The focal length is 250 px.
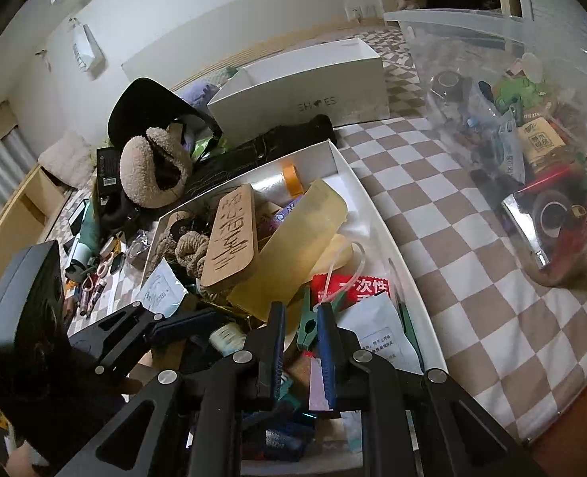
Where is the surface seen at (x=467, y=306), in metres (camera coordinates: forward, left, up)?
(0.156, -0.140, -0.053)

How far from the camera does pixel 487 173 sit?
0.201 m

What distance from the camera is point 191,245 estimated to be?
0.664 ft

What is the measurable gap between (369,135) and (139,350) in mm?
390

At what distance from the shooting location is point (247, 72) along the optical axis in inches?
20.59

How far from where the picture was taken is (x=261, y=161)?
14.15 inches

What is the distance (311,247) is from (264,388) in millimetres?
124

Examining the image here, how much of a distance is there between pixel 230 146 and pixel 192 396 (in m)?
0.446

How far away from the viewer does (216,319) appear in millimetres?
168

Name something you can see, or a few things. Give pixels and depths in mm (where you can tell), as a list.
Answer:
- white cardboard shoe box [311,89]: 340 mm
- translucent yellow plastic sheet [299,244]: 178 mm
- tall storage bin [459,17]
- shallow white cardboard tray [383,228]: 179 mm
- brown-and-white checkered cloth [459,252]: 188 mm

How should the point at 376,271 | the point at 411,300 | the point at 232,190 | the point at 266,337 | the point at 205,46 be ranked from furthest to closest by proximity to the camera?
1. the point at 205,46
2. the point at 232,190
3. the point at 376,271
4. the point at 411,300
5. the point at 266,337

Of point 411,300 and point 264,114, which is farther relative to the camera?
point 264,114

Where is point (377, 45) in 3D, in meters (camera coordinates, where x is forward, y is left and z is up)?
(0.673, -0.305, 0.729)

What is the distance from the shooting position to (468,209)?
21.1cm

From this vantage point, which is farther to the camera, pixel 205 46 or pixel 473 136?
pixel 205 46

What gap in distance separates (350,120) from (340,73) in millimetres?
88

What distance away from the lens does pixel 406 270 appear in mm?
147

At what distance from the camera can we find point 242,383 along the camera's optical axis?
69mm
